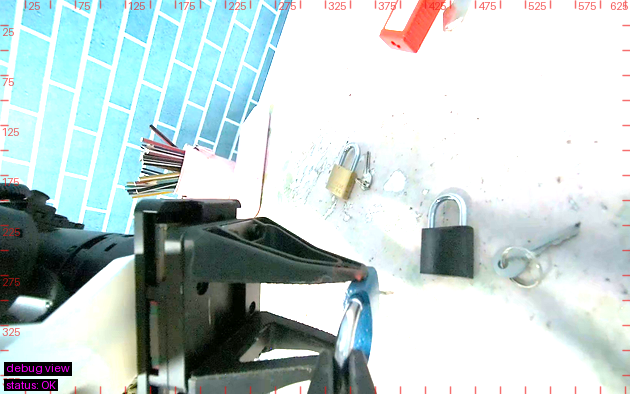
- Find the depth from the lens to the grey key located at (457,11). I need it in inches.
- 7.9 inches
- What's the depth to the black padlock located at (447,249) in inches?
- 5.8 inches
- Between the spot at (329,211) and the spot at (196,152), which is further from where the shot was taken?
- the spot at (196,152)
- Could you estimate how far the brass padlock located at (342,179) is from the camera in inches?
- 10.2 inches
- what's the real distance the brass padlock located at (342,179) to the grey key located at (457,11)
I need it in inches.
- 6.1 inches
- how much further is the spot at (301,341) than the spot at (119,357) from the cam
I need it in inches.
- 1.6 inches
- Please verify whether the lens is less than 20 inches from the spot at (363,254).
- yes
